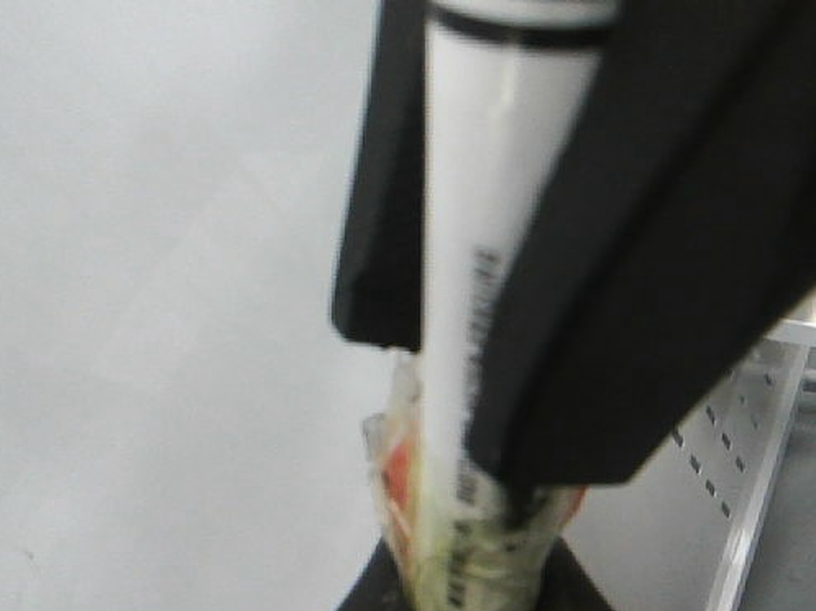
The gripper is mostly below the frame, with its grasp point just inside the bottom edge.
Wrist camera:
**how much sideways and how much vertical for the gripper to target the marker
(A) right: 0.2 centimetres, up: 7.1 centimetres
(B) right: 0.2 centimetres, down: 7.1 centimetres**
A

